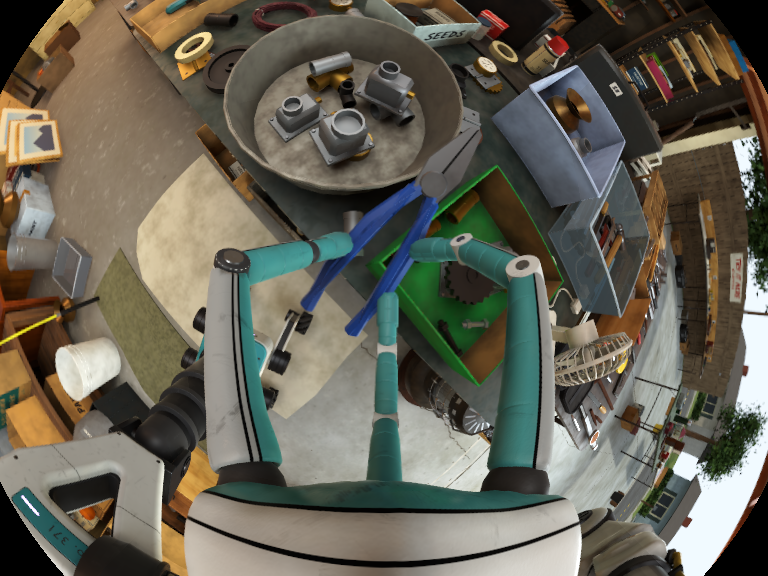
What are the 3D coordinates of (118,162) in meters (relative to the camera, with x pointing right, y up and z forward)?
(-1.563, 0.739, 0.810)

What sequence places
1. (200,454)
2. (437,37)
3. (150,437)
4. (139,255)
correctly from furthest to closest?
(200,454) > (139,255) > (437,37) > (150,437)

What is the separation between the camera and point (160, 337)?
3.139 ft

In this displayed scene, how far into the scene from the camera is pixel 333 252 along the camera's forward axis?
0.145 metres

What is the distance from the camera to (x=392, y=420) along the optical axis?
0.425ft

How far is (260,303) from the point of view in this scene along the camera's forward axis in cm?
109.5

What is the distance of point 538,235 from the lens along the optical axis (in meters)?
0.454

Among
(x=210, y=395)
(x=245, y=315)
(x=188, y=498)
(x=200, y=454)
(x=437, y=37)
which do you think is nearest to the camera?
(x=210, y=395)

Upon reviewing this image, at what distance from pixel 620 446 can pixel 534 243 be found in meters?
4.635

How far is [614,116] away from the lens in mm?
535

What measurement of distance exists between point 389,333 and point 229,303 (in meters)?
0.118

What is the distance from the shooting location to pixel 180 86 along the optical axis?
348 millimetres

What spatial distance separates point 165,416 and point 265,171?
0.510m

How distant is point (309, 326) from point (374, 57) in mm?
1065

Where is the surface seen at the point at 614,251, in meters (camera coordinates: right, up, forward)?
(0.761, 0.121, 0.612)

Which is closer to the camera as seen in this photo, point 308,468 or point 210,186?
point 210,186

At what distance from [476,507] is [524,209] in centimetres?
52.4

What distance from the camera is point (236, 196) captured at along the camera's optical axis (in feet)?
3.405

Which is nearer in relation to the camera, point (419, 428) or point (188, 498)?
point (188, 498)

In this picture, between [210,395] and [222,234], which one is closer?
[210,395]

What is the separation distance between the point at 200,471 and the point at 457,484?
1.659 m

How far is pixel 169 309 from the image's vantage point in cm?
97.2

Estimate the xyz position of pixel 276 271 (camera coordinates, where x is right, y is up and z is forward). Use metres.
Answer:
(-0.046, 0.007, 0.104)
